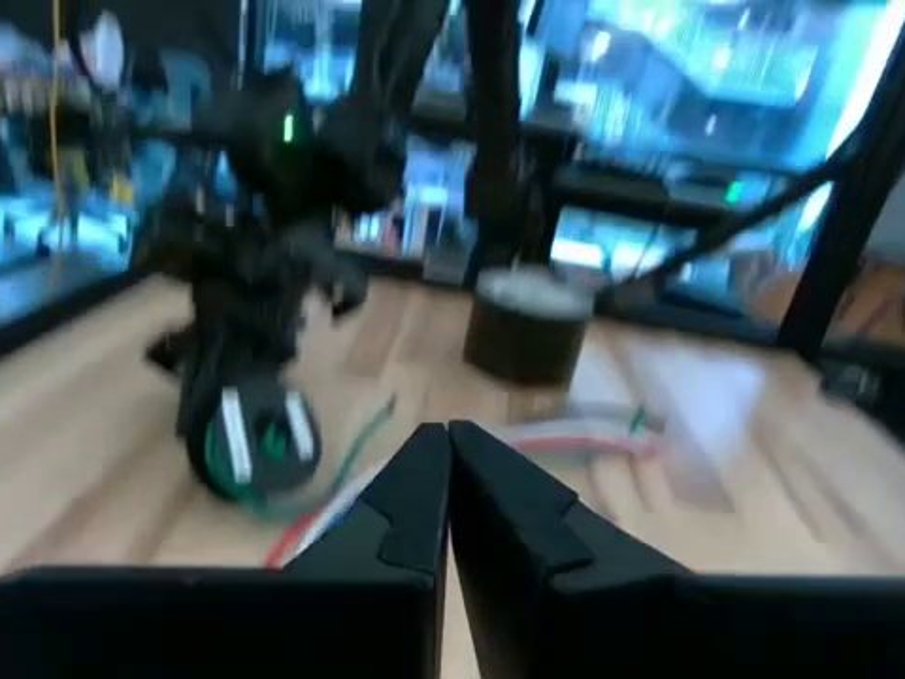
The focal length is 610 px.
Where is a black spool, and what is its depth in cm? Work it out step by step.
Pixel: (530, 314)
Endpoints: (473, 310), (581, 342)
Span in pixels = √((581 − 473)² + (342 − 310)²) = 113 px
Actual span ≈ 9.8 cm
Distance = focal length × actual span ÷ span in pixels = 610 × 9.8 ÷ 113 = 52.9 cm
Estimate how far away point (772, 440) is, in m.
0.506
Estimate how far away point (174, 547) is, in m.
0.313
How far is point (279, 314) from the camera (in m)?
0.359
